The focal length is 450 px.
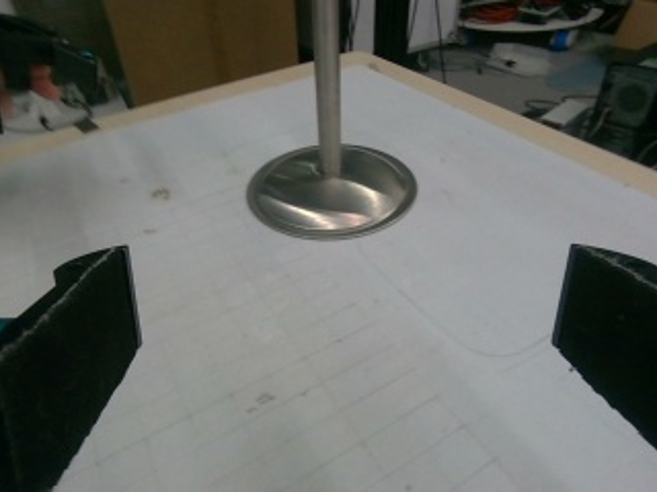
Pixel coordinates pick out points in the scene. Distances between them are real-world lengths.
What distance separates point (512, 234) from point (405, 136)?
0.173 meters

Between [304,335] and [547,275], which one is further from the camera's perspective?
[547,275]

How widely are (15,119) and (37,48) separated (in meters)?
1.970

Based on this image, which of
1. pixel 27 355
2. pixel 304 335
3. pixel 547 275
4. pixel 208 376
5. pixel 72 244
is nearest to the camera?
pixel 27 355

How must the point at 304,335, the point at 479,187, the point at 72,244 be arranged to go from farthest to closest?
the point at 479,187, the point at 72,244, the point at 304,335

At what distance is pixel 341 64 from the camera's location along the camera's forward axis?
683mm

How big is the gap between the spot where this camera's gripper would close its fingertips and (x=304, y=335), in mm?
167

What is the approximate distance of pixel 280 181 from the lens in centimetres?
39.9

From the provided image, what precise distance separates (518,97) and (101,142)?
79.25 inches

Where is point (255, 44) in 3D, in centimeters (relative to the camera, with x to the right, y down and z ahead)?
(-30.6, -84.7, 184.4)

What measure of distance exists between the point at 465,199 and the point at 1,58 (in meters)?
0.373

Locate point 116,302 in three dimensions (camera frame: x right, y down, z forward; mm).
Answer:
(-39, 10, 79)

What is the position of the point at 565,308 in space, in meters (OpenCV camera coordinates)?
(0.047, 0.012, 0.092)

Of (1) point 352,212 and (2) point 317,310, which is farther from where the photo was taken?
(1) point 352,212

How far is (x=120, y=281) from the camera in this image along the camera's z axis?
81 mm

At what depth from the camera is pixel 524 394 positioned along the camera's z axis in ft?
0.781

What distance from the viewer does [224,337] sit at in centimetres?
27.2

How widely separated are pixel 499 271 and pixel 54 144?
487 millimetres

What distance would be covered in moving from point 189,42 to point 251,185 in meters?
1.584

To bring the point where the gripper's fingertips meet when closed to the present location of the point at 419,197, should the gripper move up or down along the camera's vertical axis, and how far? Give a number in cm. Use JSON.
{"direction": "up", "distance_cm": 4.7}

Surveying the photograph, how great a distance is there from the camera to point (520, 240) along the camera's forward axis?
33.1 cm

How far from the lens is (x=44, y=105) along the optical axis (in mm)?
1914

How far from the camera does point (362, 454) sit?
0.216 meters

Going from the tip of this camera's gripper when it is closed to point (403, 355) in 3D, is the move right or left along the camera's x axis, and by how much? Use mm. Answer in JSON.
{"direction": "right", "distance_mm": 41}

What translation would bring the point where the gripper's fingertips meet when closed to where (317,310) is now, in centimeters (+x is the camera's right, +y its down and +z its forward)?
(-0.9, 3.5, 17.4)

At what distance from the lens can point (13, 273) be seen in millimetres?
323

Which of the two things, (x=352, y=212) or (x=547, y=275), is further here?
(x=352, y=212)
